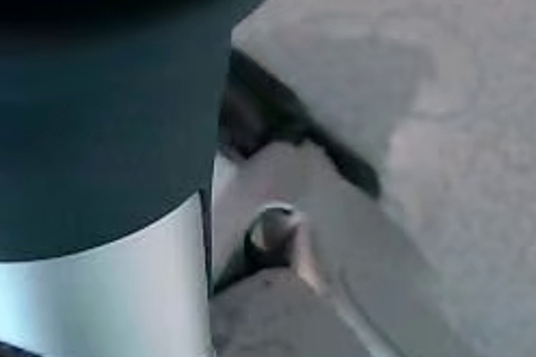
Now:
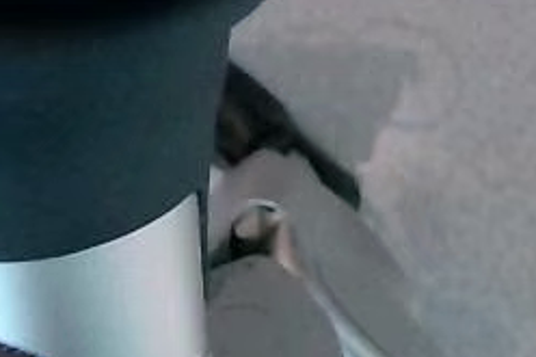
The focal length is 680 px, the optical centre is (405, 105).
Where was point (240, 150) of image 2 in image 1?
[253, 142]
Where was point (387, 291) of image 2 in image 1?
[413, 278]
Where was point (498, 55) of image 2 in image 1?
[519, 33]
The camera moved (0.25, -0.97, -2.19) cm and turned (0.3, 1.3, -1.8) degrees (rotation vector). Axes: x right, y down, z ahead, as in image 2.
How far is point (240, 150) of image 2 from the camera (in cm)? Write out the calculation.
In image 1: (253, 142)
Lens distortion: small
Without the rotation = (253, 142) rotated by (-0.3, -1.3, 1.8) degrees = (236, 141)
Parallax in y = 141 − 150 = -9 px, too small to triangulate
Estimated depth ≈ 48.9 cm
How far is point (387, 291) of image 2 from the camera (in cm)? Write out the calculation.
In image 1: (413, 278)
Lens distortion: small
Without the rotation = (413, 278) rotated by (-0.3, -1.3, 1.8) degrees = (392, 282)
Parallax in y = 282 − 291 = -9 px, too small to triangulate
Estimated depth ≈ 32.4 cm
